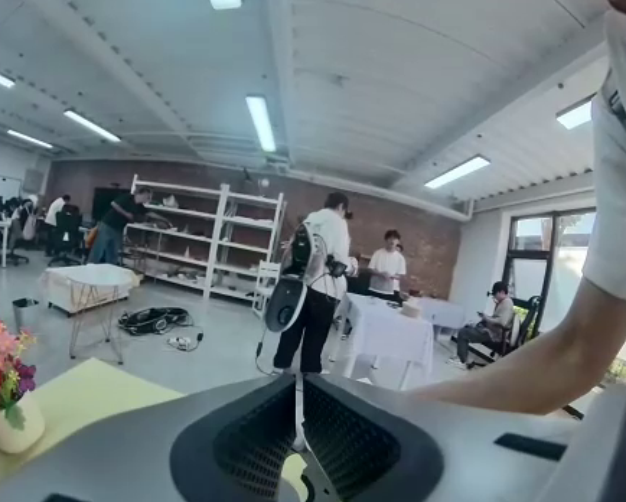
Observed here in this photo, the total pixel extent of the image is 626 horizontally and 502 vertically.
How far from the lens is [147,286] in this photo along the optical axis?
3273 mm

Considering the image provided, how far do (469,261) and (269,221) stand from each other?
4175 mm

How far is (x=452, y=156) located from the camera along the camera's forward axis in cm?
285.8

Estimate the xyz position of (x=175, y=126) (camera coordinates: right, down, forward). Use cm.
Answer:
(-227.4, -215.6, 306.7)

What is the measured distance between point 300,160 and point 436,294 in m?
4.073

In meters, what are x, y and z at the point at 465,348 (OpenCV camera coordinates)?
(2.053, 1.258, 2.447)

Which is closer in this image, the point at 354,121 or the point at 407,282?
the point at 354,121

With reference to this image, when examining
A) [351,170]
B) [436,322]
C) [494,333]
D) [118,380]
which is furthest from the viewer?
[351,170]

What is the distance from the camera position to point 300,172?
13.409 ft

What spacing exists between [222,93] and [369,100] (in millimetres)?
1835

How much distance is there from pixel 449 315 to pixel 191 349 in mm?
4229

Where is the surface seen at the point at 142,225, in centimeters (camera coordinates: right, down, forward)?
(-339.5, -56.5, 367.5)

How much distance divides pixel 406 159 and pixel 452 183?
3.843 feet

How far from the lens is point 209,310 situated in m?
3.042

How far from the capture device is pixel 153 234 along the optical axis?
3.751m

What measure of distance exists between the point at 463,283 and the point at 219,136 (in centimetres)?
556.8

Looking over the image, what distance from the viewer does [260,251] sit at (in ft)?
13.452

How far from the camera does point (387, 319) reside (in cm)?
148.2

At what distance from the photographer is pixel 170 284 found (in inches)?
146.53

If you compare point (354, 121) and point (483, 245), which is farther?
point (483, 245)

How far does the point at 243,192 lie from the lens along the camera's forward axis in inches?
161.54

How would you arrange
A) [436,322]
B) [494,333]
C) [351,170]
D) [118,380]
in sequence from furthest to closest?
[351,170] → [436,322] → [494,333] → [118,380]

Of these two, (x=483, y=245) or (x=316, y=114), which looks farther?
(x=483, y=245)
